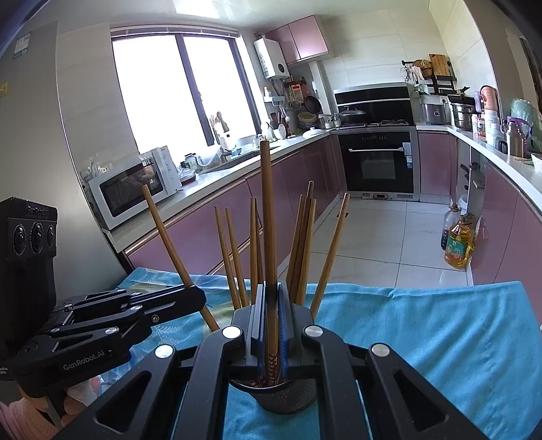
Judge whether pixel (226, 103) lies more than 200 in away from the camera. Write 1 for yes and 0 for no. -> 0
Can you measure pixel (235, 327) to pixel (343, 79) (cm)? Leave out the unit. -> 291
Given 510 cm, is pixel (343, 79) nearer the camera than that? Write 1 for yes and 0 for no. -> 1
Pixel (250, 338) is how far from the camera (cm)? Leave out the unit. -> 8
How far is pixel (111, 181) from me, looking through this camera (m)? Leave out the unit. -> 0.75
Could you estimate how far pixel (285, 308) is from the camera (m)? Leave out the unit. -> 0.09
